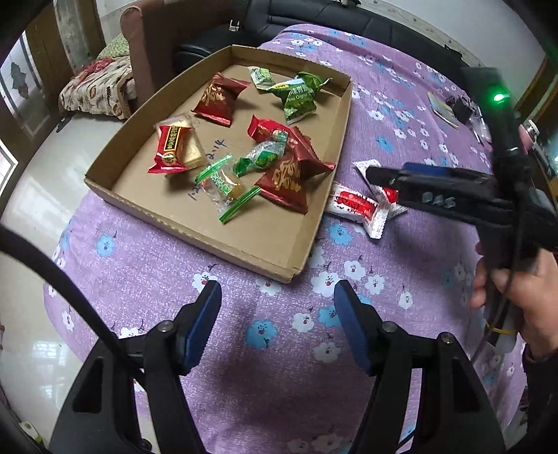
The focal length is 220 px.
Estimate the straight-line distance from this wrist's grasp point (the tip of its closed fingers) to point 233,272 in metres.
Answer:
0.04

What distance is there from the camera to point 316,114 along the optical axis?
0.797 ft

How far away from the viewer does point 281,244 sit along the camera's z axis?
17.2 cm

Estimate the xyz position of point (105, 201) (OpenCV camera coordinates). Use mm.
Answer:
(-170, -28, 162)

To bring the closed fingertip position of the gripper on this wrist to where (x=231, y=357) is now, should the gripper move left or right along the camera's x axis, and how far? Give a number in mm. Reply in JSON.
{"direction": "left", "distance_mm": 33}

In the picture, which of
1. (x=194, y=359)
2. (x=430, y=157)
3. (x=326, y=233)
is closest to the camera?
(x=194, y=359)

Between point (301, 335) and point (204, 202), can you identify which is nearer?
point (301, 335)

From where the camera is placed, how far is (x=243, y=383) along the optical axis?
12.5 centimetres

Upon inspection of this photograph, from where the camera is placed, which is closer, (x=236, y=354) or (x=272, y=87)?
(x=236, y=354)

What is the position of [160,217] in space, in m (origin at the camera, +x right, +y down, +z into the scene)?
(-0.078, -0.008, 0.129)

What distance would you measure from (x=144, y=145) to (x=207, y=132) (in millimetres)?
73

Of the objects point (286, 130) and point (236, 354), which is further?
point (286, 130)

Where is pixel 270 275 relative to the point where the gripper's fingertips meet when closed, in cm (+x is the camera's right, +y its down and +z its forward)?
(-0.4, -0.6, 0.6)

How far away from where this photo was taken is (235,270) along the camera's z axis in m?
0.16

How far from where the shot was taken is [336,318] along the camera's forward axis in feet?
0.51

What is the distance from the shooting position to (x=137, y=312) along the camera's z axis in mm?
134

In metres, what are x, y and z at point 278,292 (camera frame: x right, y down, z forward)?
(0.001, 0.047, 0.159)

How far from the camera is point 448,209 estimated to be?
0.312 feet

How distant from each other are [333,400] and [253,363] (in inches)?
2.86

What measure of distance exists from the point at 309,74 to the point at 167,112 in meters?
0.19

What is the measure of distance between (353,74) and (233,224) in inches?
15.39

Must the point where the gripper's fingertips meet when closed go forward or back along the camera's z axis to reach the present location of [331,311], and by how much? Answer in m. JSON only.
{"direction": "forward", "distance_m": 0.027}

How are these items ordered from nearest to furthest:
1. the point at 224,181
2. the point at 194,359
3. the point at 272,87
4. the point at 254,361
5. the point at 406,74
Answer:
1. the point at 194,359
2. the point at 254,361
3. the point at 224,181
4. the point at 272,87
5. the point at 406,74

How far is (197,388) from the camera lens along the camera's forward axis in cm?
11.7

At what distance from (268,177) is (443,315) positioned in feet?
0.75

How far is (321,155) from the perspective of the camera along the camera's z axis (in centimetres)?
21.6

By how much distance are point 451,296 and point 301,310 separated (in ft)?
0.58
